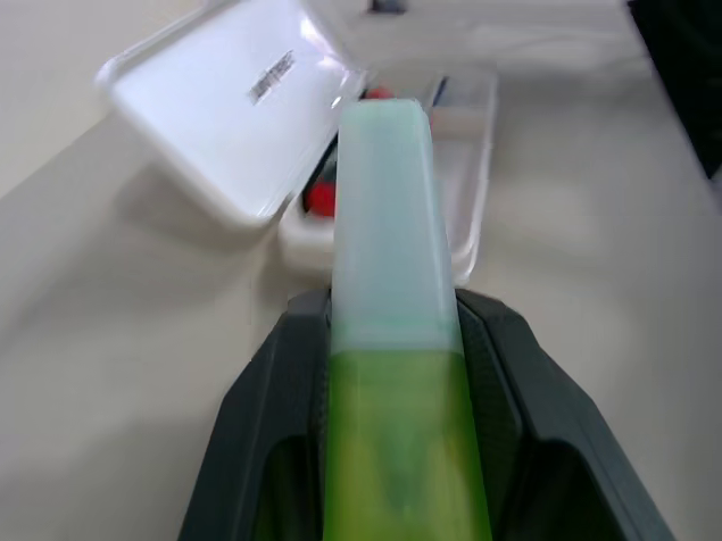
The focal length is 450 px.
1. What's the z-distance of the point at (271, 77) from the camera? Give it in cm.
Roughly 23 cm
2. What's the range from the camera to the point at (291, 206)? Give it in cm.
Roughly 21 cm
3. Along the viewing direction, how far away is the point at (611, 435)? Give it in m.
Roughly 0.06 m
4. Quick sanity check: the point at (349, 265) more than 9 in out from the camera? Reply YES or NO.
NO
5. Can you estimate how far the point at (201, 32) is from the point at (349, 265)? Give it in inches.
Roughly 7 in
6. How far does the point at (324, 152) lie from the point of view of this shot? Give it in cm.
Roughly 25 cm
